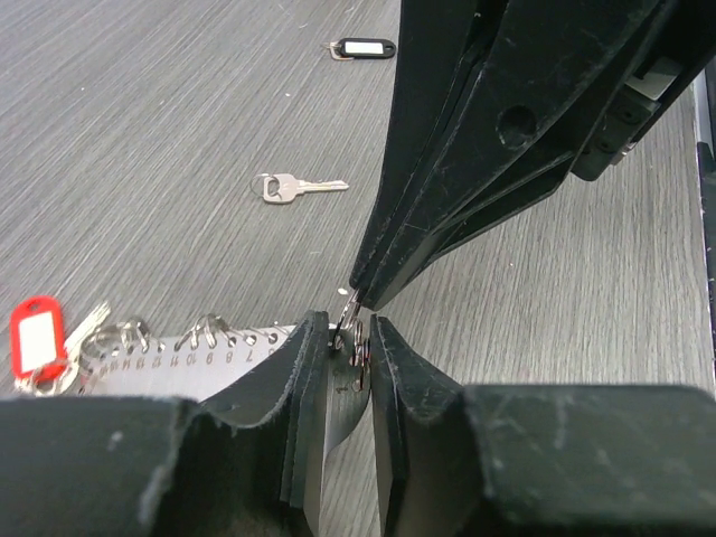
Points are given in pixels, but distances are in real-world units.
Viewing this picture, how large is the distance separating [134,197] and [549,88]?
25.2 centimetres

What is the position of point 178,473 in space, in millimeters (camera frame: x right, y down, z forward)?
(-13, 14, 31)

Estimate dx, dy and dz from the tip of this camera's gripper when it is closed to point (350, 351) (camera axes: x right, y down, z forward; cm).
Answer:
(0.1, 0.9, -0.1)

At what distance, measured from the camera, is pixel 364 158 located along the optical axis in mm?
290

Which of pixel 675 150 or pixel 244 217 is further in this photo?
pixel 675 150

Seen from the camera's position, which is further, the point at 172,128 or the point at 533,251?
the point at 172,128

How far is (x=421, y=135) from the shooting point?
11.3cm

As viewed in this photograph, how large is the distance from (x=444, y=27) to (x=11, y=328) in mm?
238

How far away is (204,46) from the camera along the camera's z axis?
1.164ft

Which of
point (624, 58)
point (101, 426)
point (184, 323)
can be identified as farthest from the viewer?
point (184, 323)

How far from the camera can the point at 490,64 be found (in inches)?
3.54

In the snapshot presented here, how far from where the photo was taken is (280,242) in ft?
0.827

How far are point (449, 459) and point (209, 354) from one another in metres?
0.160

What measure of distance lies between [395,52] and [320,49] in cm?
6.1

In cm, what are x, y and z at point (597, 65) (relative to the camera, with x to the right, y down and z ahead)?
(4.3, -3.7, 7.7)

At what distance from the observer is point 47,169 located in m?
0.278

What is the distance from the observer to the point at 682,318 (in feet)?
0.764

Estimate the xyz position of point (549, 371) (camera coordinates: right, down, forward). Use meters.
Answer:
(0.094, 0.049, 0.214)

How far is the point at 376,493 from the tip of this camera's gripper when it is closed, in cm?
8.3

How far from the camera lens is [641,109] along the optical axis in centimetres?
10.4

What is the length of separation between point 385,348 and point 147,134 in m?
0.266

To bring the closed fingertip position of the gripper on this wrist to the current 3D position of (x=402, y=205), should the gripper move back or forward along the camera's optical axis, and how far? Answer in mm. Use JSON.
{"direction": "back", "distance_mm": 24}

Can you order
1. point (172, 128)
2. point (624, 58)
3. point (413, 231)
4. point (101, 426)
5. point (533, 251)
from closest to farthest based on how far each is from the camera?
point (101, 426) → point (624, 58) → point (413, 231) → point (533, 251) → point (172, 128)

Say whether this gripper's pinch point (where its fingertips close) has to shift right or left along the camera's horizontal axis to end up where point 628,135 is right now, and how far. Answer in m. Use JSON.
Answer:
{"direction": "right", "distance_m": 0.075}

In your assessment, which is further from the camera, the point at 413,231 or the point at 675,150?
the point at 675,150

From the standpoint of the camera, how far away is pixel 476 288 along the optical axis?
23.9 centimetres

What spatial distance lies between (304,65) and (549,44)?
11.84 inches
